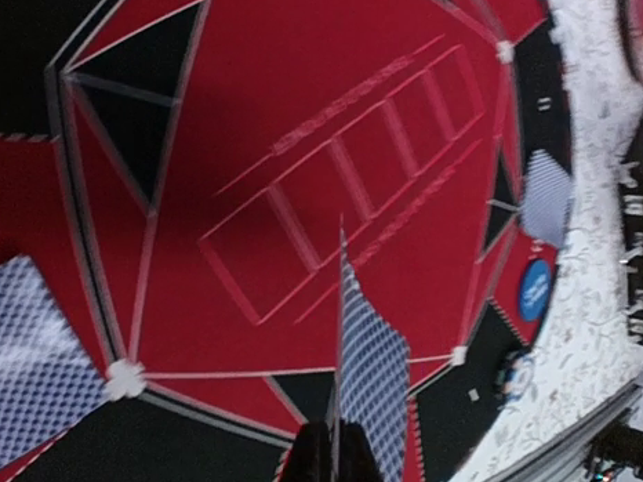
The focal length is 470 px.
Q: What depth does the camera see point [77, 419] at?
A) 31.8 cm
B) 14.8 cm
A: B
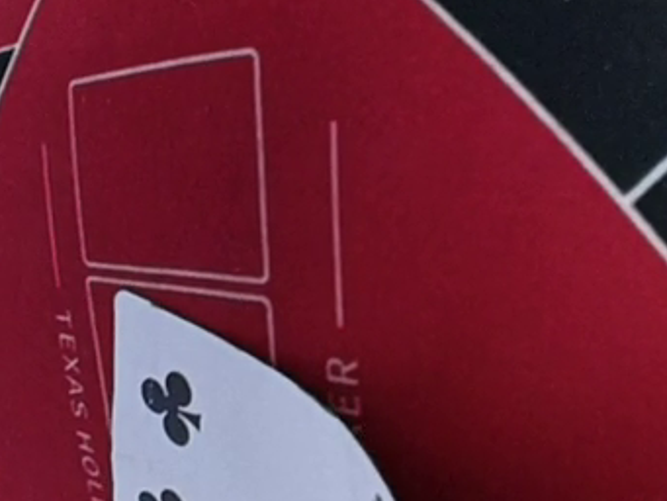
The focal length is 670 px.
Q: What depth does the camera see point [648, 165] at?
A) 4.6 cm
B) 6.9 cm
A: B
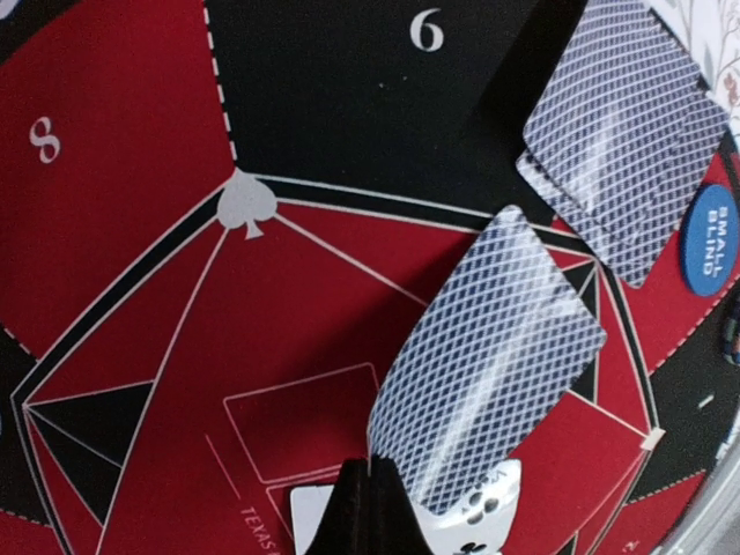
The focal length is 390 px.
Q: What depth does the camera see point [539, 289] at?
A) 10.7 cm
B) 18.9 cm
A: A
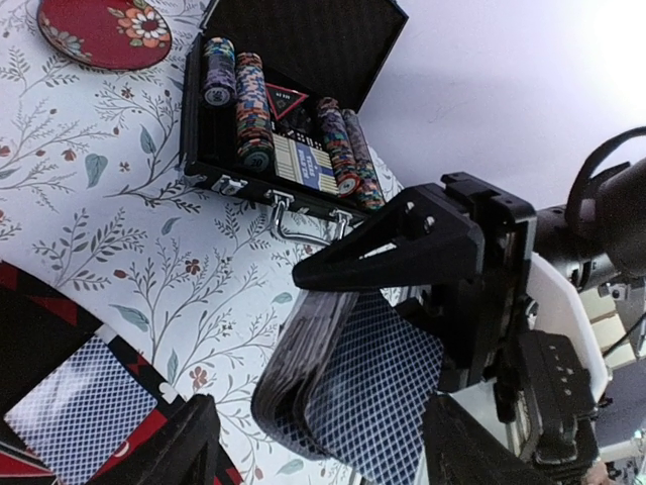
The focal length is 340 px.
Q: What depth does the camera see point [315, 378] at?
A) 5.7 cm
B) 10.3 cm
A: B
